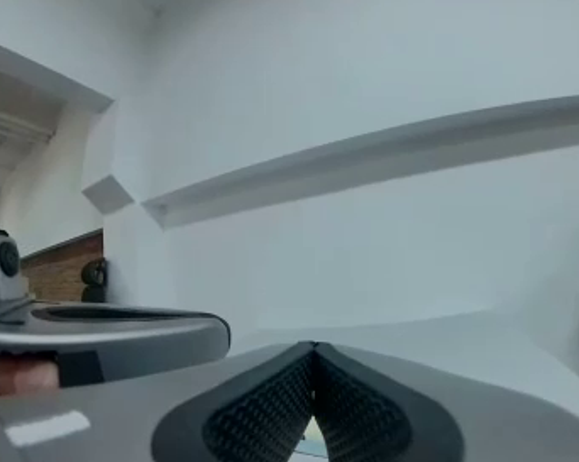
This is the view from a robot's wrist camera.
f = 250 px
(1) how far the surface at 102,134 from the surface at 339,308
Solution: Approximately 1.685 meters
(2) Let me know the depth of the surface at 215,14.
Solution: Approximately 1.281 meters
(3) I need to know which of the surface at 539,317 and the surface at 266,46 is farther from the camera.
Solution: The surface at 266,46
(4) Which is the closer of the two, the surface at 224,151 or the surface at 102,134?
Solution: The surface at 224,151
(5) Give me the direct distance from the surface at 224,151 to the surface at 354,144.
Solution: Approximately 0.606 meters
